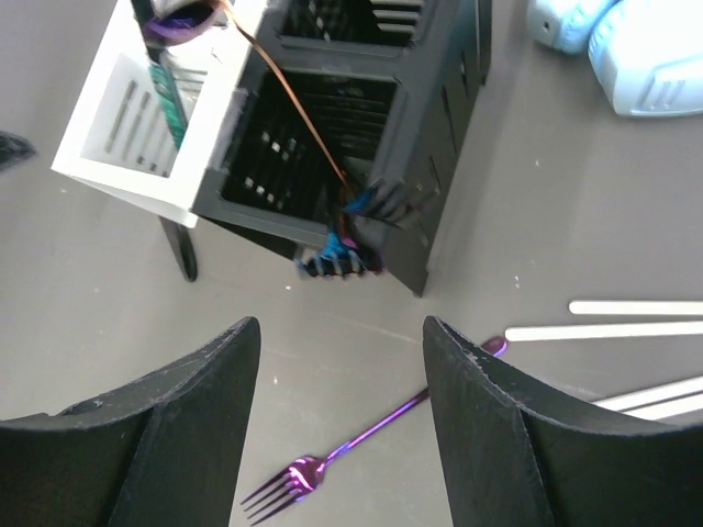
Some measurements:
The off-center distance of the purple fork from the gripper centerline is 34 mm left.
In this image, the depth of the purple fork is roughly 306 mm.
